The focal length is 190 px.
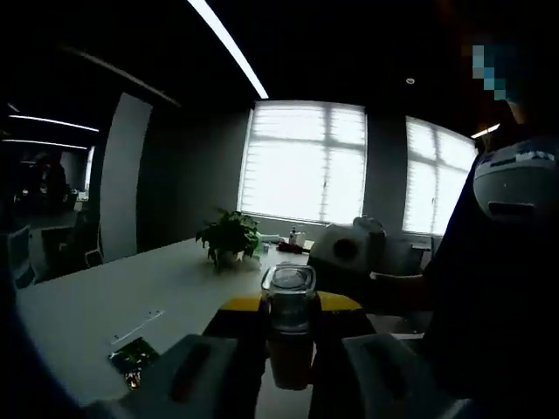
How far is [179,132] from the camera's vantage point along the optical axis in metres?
2.70

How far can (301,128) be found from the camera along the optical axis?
2.48 m

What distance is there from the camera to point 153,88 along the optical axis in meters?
1.82

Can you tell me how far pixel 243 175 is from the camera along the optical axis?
2645 millimetres

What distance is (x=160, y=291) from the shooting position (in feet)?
2.08

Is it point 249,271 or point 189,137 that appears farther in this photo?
point 189,137

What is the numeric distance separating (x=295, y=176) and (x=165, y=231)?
2.33 m

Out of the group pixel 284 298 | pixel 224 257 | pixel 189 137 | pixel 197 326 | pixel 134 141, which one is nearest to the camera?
pixel 284 298

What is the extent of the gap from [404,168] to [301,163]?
4.966 ft

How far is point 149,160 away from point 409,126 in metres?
4.18

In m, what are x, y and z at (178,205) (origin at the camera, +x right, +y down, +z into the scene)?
(-1.719, -0.069, 2.700)

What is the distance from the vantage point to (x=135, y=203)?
2.29 metres

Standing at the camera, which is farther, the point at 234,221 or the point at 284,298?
the point at 234,221

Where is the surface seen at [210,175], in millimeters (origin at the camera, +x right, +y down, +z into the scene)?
(-1108, -522, 2661)

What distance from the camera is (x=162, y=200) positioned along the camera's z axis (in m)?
2.64

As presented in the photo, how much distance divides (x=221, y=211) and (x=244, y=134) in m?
1.84

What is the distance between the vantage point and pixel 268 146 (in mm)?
2596

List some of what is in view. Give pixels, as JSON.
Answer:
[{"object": "bench", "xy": [131, 297]}, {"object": "clear-capped bottle", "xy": [289, 301]}]
